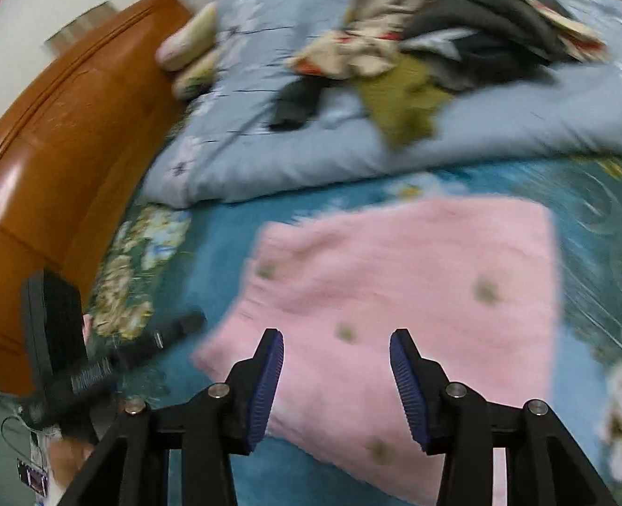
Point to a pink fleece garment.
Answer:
(406, 278)

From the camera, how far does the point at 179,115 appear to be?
1.031 metres

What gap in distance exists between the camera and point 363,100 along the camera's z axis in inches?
13.68

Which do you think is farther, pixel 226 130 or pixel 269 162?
pixel 226 130

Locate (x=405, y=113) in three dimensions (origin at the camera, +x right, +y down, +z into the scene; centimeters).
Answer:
(10.3, -15.8, 28.4)

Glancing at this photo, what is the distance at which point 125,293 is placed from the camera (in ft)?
1.869

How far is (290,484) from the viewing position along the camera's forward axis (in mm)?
224

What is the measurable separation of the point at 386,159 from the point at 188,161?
0.410 m

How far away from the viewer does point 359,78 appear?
0.344 metres

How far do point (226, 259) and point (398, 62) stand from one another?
0.382 m

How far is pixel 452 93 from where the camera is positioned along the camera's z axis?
312mm

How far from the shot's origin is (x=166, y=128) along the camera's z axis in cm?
97.8

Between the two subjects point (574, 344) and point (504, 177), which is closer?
point (574, 344)

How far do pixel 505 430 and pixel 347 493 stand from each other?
0.741 ft

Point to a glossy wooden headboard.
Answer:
(46, 152)

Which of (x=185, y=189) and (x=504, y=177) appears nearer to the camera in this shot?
(x=504, y=177)

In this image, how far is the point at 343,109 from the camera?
0.385 meters

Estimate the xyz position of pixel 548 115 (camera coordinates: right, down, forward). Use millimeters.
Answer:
(280, -171, 227)

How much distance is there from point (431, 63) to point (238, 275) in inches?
15.81
